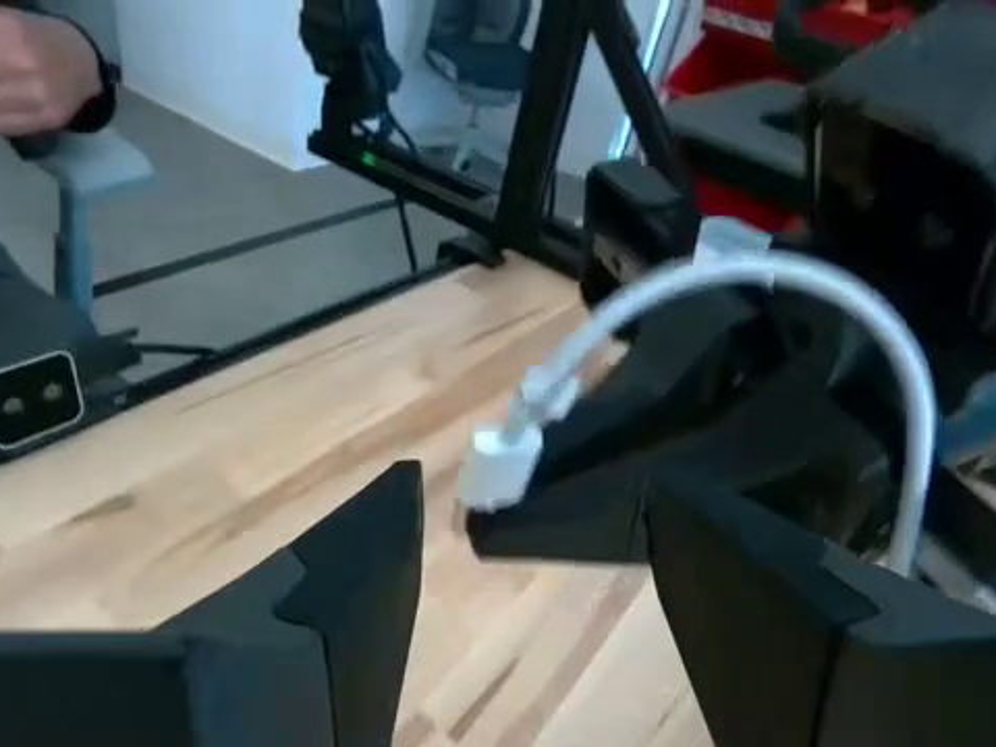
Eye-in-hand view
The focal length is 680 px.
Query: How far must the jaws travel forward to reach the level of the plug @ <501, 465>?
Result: About 2.6 centimeters.
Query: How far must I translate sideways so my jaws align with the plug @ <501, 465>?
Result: Left 0.6 centimeters.
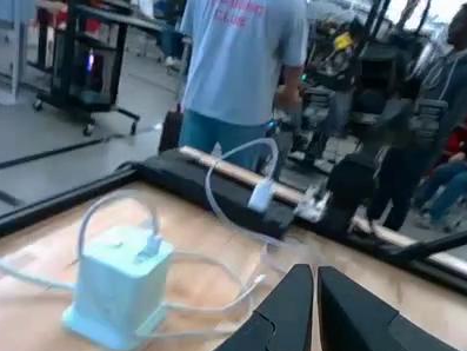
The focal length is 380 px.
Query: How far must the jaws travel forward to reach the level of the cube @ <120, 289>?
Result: About 20.0 centimeters.
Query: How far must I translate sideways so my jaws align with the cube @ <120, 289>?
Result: Left 15.5 centimeters.
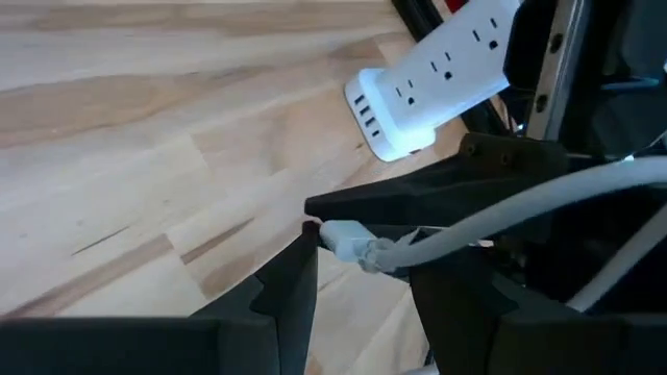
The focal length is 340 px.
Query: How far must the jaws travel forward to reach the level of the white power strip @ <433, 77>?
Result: About 17.9 centimeters.
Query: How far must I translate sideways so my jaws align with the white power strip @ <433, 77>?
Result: Right 6.5 centimeters.
